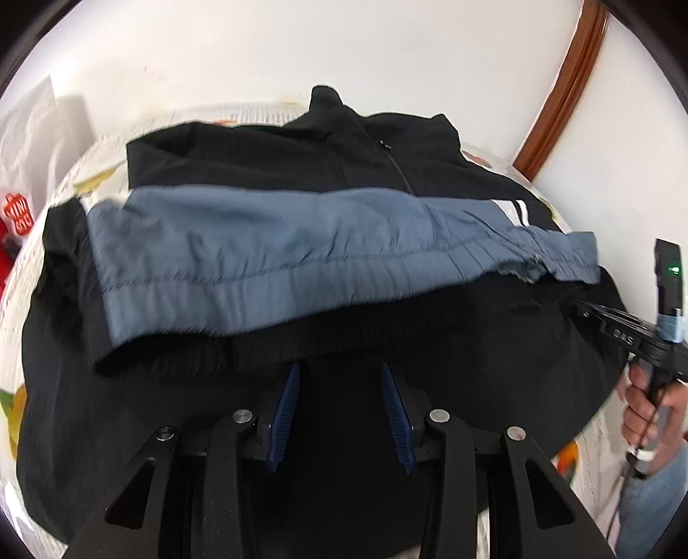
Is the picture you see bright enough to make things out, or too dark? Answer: Bright enough
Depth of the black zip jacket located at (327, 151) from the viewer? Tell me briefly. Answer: 9 inches or so.
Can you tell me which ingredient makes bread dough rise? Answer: Yeast
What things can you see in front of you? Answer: I can see a black garment with a zip, a grey-blue piece of cloth, a patterned table covering, a plastic bag, gripper jaws, and a hand holding a black device.
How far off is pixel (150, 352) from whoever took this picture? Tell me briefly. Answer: 4 inches from the camera.
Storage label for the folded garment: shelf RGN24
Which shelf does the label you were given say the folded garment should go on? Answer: The label says the folded garment should go on shelf RGN24.
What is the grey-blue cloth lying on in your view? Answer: The grey-blue cloth is lying on top of a black garment.
